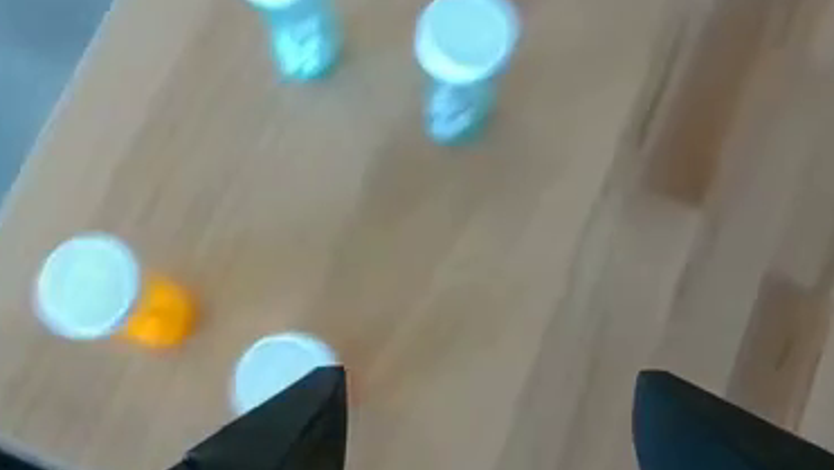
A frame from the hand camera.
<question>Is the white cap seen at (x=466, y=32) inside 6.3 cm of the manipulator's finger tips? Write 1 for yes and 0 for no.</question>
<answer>0</answer>
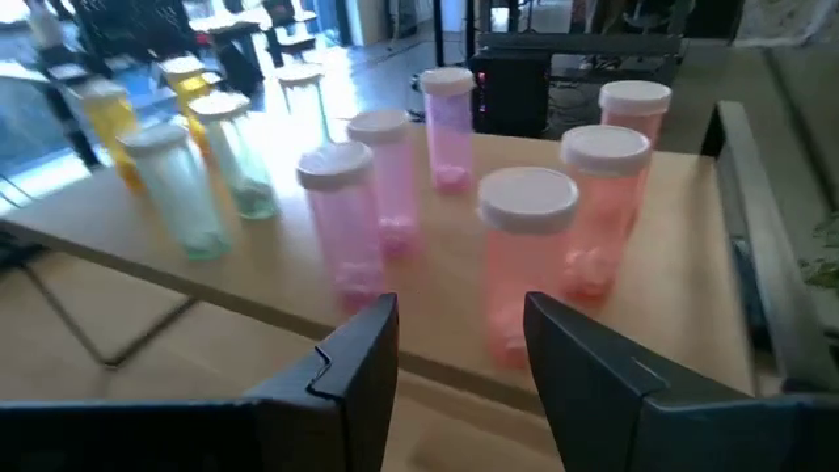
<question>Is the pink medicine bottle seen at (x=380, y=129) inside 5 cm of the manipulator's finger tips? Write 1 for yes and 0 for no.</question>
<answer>0</answer>
